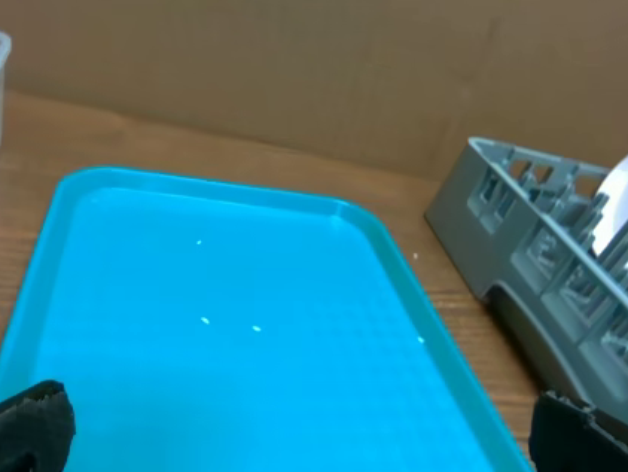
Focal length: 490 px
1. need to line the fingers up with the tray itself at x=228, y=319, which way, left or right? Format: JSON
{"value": "left"}
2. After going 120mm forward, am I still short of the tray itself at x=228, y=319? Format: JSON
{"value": true}
